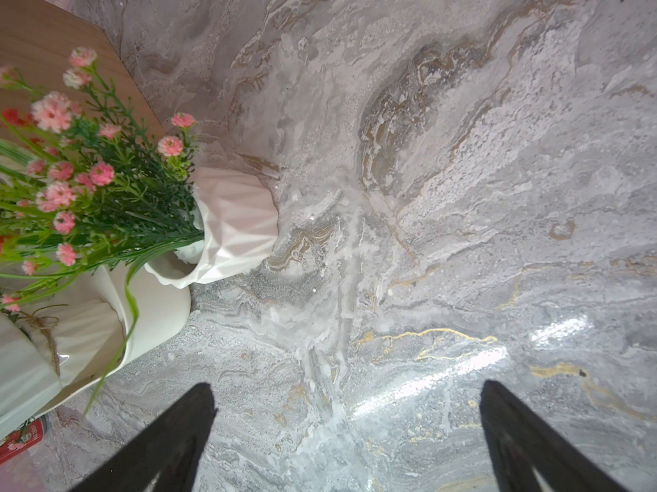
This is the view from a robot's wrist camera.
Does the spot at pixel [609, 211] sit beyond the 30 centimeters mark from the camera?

No

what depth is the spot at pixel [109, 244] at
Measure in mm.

152 millimeters

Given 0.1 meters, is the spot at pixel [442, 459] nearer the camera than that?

No

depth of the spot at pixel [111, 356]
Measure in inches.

15.1 inches

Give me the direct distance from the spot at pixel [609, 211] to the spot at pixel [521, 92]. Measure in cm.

8.9 centimeters

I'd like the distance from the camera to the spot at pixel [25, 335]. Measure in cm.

32.5 centimeters

